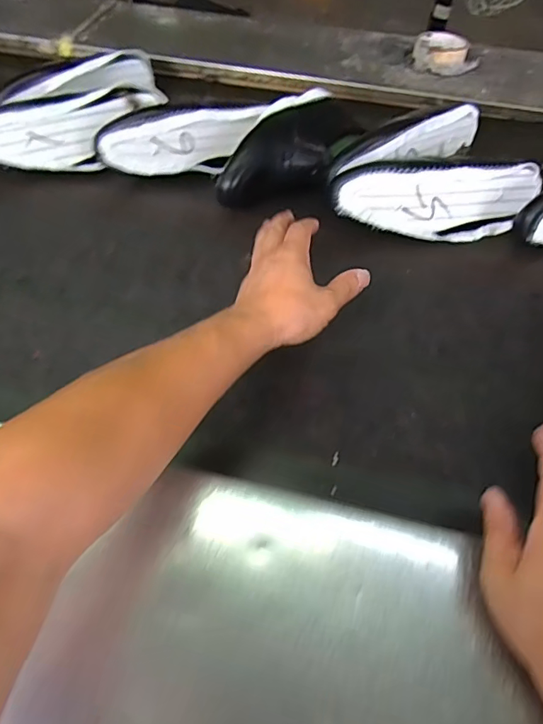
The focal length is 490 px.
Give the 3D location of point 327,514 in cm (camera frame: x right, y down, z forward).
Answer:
(4.2, 11.5, 36.9)

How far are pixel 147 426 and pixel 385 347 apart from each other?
0.966 feet

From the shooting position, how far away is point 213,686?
1.002ft

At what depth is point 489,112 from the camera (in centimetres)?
76.4

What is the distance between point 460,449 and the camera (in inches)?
17.49

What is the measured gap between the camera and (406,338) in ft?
1.681

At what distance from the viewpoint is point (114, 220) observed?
62.6cm

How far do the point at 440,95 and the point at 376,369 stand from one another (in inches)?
21.07

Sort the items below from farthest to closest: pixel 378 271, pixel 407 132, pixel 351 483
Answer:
pixel 407 132, pixel 378 271, pixel 351 483

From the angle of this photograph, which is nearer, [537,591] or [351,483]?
[537,591]

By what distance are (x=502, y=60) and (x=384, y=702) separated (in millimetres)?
982

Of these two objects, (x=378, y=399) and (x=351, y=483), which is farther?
(x=378, y=399)

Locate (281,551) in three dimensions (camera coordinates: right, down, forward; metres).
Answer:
(0.007, 0.135, 0.347)

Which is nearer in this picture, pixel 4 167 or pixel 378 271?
pixel 378 271

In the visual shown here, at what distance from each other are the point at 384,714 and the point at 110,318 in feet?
1.377

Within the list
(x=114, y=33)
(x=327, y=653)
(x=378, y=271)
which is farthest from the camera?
(x=114, y=33)

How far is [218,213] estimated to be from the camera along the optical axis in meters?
0.632

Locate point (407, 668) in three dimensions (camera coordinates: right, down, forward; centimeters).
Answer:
(8.7, 19.6, 31.1)

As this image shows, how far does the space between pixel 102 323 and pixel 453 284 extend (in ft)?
1.281

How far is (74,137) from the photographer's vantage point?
649 mm

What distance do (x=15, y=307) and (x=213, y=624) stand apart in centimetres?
39.3

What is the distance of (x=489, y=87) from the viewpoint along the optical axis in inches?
30.79

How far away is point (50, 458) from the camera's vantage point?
9.64 inches
